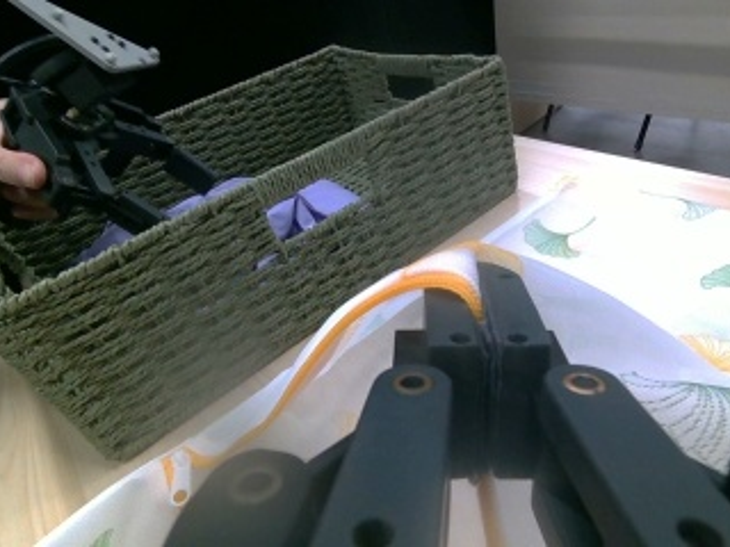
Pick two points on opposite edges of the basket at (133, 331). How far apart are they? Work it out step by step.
Real size ≈ 37.4 cm
Edge pixels: (16, 368), (463, 55)
Apparent size = √((463 − 16)² + (368 − 55)²) = 546 px
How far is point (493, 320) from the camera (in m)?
0.086
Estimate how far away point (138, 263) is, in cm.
26.7
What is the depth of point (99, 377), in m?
0.274
